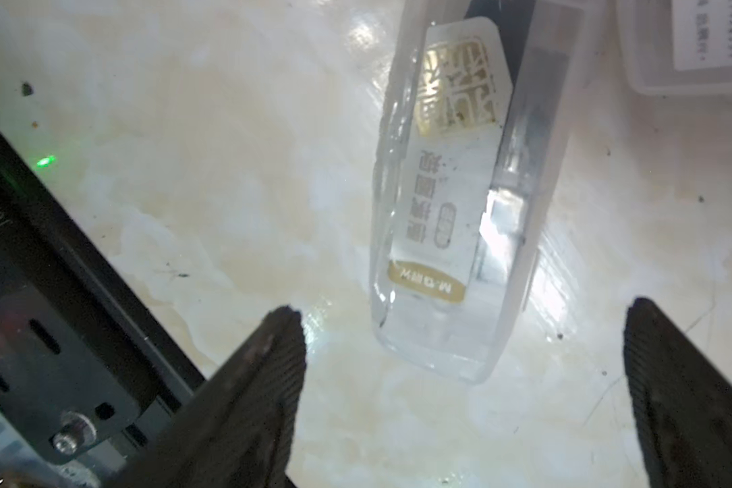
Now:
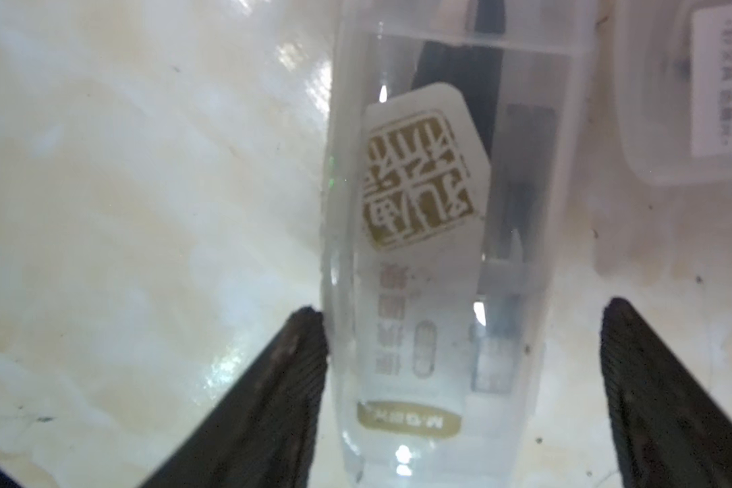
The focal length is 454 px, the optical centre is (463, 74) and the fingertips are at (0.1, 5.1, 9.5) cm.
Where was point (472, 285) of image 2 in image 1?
[487, 179]
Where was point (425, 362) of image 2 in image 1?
[444, 236]
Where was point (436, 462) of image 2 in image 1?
[442, 321]
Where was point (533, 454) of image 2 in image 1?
[554, 349]
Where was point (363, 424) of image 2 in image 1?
[390, 279]
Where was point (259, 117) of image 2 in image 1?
[346, 42]
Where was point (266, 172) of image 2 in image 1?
[349, 86]
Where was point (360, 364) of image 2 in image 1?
[395, 229]
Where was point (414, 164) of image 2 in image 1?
[456, 76]
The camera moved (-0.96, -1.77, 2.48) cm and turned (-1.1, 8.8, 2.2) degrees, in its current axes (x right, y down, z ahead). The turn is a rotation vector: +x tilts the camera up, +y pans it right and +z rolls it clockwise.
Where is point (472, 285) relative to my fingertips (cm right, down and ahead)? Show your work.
Same point in image 1: (487, 179)
Lens distortion: small
Corrected for the turn = (487, 179) rotated by (1.1, -8.8, -2.2) degrees = (421, 170)
Disparity in y = 170 - 285 = -115 px
Pixels from centre = 170 - 74 = 96 px
Depth = (focal length * move down - pixels from centre * move ahead) / disparity = (454 * (-1.77) - 96 * 2.48) / (-115) = (-803.58 - 238.08) / (-115) = -1041.66 / (-115) = 9.1 cm
Right of the camera: about 0.2 cm
Down from the camera: about 3.9 cm
Offset = (right, down, depth) - fingertips = (0.2, 3.9, 9.1) - (0.1, 5.1, 9.5) = (0.1, -1.2, -0.4) cm
Between the fingers? maybe
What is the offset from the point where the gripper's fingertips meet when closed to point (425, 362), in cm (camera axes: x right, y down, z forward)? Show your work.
Same point in image 1: (444, 236)
Lens distortion: small
Corrected for the turn = (444, 236) rotated by (1.1, -8.8, -2.2) degrees = (380, 231)
Disparity in y = 231 - 362 = -131 px
Pixels from centre = 231 - 74 = 157 px
Depth = (focal length * move down - pixels from centre * move ahead) / disparity = (454 * (-1.77) - 157 * 2.48) / (-131) = (-803.58 - 389.36) / (-131) = -1192.94 / (-131) = 9.1 cm
Right of the camera: about -0.8 cm
Down from the camera: about 5.4 cm
Offset = (right, down, depth) - fingertips = (-0.8, 5.4, 9.1) - (0.1, 5.1, 9.5) = (-0.9, 0.3, -0.4) cm
Between the fingers? yes
